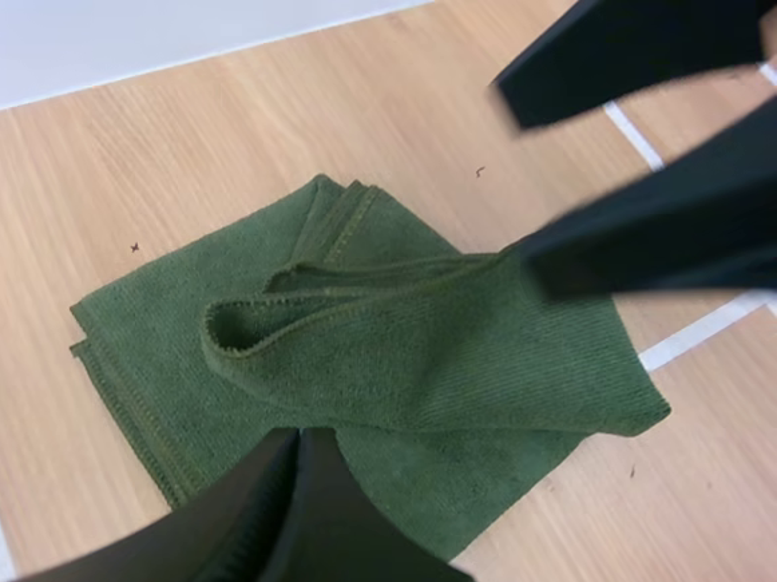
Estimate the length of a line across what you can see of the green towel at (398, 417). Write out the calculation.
Real size: about 20.4 cm
Edge pixels: (268, 206), (473, 537)
Apparent size = sqrt((473 - 268)^2 + (537 - 206)^2) = 389 px
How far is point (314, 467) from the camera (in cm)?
9.6
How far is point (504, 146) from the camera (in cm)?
34.9
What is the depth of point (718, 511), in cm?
27.4
